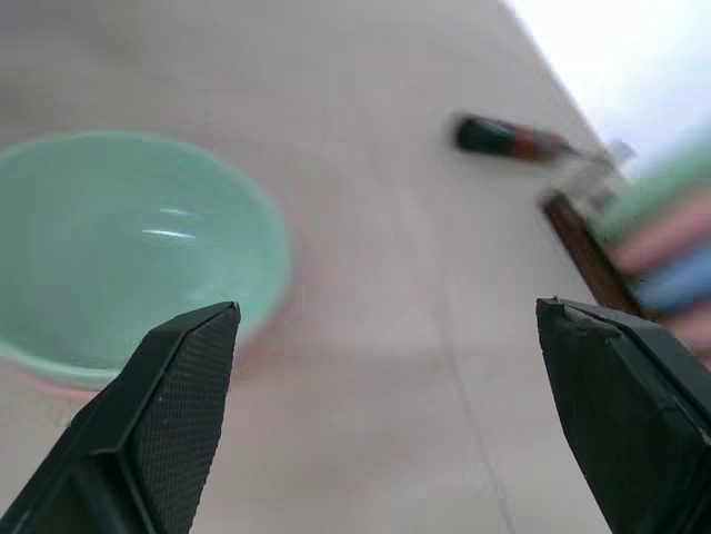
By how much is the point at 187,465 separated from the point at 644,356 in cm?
7.6

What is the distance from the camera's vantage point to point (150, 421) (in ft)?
0.20

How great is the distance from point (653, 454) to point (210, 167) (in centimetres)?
22.4

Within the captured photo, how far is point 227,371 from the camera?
9.5cm

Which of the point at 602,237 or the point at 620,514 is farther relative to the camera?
the point at 602,237

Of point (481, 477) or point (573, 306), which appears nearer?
point (573, 306)

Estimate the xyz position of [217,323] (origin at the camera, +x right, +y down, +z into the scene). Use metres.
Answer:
(-0.027, 0.011, 0.088)

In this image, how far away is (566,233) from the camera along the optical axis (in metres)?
0.45

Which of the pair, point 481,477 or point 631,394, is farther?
point 481,477

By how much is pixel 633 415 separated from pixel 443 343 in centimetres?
25.3

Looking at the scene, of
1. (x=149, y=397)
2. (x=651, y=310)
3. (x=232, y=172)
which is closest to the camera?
(x=149, y=397)

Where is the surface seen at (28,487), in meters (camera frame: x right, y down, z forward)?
(-0.041, 0.028, 0.055)

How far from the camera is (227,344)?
0.309 feet

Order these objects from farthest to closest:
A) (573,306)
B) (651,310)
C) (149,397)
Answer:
(651,310) > (573,306) > (149,397)

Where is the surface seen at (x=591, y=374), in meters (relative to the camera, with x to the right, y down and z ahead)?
(0.043, 0.019, 0.077)

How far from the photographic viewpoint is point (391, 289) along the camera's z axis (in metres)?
0.32

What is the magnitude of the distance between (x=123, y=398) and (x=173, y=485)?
0.02m

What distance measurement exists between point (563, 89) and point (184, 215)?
654 millimetres

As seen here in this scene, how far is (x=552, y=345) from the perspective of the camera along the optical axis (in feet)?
0.31

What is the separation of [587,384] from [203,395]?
69 mm

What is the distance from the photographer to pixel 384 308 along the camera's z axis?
12.19 inches

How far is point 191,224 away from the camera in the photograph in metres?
0.25

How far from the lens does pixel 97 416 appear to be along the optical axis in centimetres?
6.0
